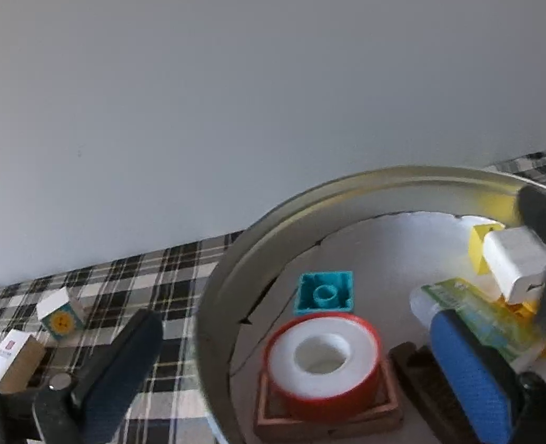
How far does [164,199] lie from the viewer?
12.54 inches

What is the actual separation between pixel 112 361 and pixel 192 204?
0.26 m

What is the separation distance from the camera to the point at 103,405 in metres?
0.06

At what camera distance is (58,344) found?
23.4 cm

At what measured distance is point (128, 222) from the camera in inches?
12.80

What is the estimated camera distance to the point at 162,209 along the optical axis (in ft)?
1.06

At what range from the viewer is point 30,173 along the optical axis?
0.934 feet

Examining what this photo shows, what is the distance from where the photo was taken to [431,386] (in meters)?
0.13

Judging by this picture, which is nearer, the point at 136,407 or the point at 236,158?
the point at 136,407

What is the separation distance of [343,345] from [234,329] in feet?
0.26

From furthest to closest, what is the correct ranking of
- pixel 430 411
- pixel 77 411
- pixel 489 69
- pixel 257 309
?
pixel 489 69, pixel 257 309, pixel 430 411, pixel 77 411

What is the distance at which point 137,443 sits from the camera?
0.493ft

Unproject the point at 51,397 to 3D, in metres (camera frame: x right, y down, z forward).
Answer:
(-0.054, 0.042, 0.055)

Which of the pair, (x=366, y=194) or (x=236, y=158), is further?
(x=236, y=158)

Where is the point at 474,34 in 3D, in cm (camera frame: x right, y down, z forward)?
(21.9, -20.9, 26.0)

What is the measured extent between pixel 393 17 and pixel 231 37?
0.512ft

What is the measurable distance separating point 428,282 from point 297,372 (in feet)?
0.43

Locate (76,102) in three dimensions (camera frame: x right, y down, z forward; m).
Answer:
(-0.196, -0.116, 0.260)

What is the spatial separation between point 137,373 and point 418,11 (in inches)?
13.98

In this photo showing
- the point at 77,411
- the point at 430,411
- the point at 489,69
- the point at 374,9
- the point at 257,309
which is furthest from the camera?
the point at 489,69

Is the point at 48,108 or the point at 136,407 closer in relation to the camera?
the point at 136,407

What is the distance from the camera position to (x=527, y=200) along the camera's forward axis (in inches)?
3.97

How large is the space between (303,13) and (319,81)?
6.8 centimetres
